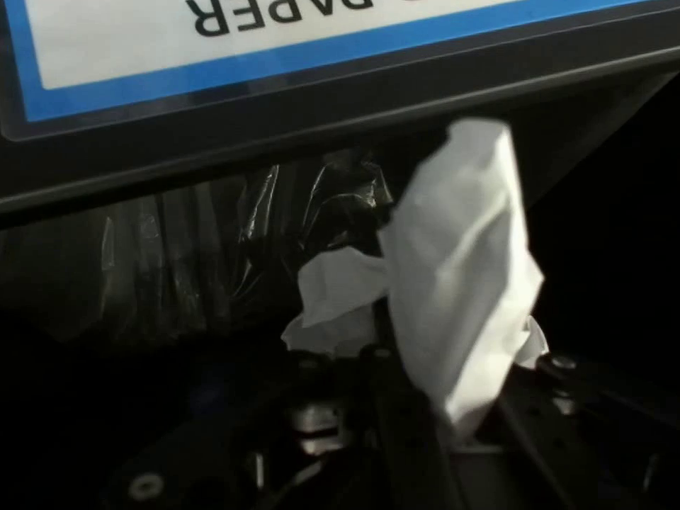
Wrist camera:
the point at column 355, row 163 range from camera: 0.566 meters.
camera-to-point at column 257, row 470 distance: 0.101 meters.
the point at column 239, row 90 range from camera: 0.175 meters.
